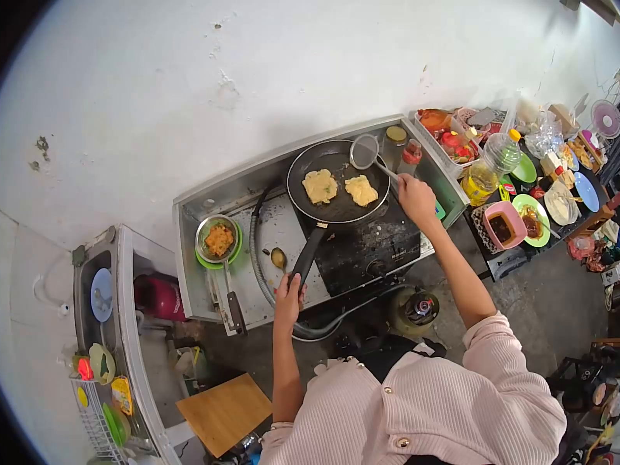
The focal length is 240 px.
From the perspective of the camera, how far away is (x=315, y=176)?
62.4 centimetres

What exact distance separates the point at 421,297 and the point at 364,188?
0.704 m

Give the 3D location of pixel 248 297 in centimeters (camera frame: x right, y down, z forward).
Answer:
(-18.6, 19.0, 67.7)

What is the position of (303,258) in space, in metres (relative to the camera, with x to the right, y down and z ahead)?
(-0.013, 0.052, 0.469)

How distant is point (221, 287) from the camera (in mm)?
713

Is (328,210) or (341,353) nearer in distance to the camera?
(328,210)

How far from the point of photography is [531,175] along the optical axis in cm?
59.6

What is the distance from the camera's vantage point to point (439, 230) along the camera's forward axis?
368mm

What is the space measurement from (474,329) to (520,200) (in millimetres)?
621

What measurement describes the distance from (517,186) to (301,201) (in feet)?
2.590

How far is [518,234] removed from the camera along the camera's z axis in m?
0.525

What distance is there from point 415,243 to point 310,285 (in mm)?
310

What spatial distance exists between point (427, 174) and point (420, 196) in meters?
0.328

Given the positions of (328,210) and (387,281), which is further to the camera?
(387,281)

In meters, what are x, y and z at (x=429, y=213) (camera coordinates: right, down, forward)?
(0.212, -0.035, 0.388)

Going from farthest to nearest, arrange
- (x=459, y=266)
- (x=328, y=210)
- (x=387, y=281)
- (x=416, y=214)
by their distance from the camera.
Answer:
(x=387, y=281) → (x=328, y=210) → (x=416, y=214) → (x=459, y=266)

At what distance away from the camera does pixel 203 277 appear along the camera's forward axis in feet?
2.276

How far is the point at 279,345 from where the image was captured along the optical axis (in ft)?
1.238

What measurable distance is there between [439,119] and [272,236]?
639 mm

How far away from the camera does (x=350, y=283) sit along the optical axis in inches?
23.46

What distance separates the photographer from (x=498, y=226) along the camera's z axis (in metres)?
0.564

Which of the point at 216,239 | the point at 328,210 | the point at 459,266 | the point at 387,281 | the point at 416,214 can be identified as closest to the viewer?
the point at 459,266

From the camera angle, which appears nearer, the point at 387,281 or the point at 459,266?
the point at 459,266
